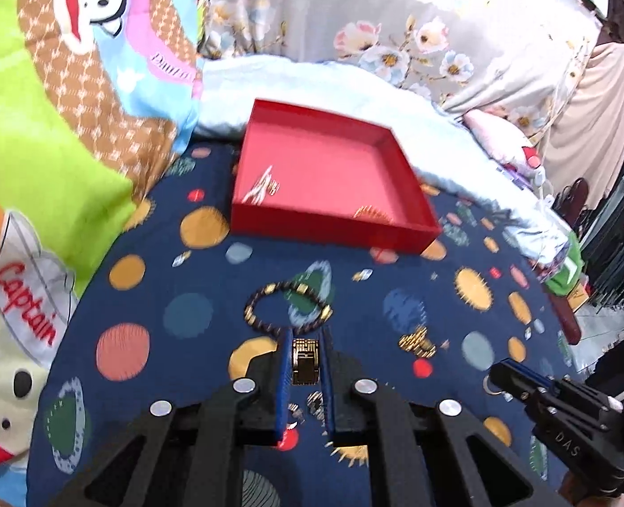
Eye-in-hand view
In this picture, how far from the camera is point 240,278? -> 9.5 inches
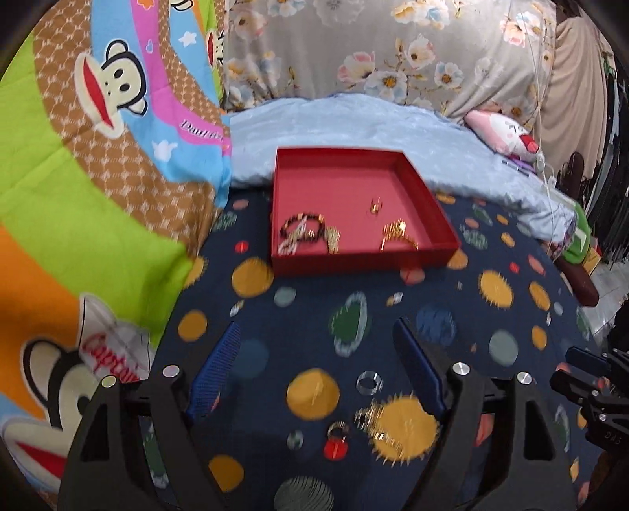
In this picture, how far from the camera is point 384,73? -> 34.7 inches
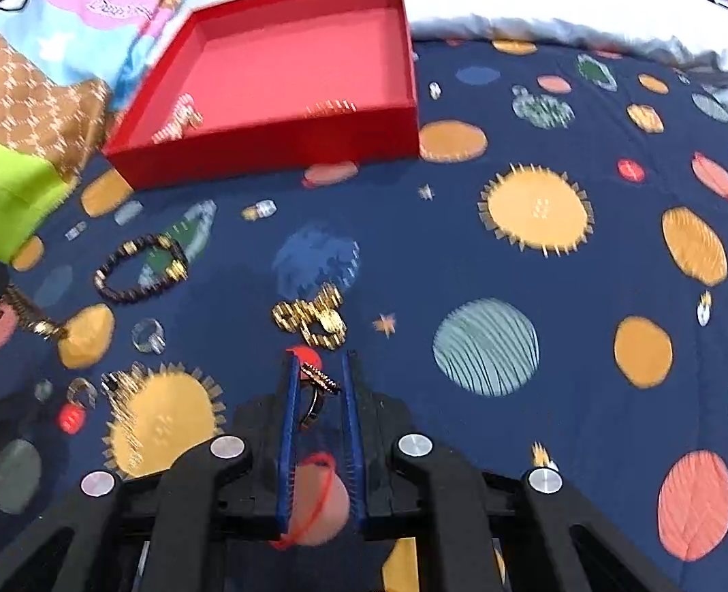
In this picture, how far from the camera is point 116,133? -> 11.1 inches
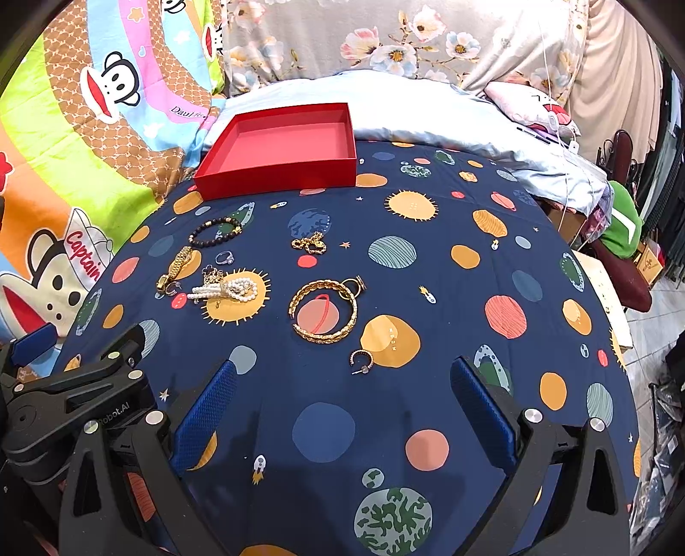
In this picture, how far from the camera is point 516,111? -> 28.1 inches
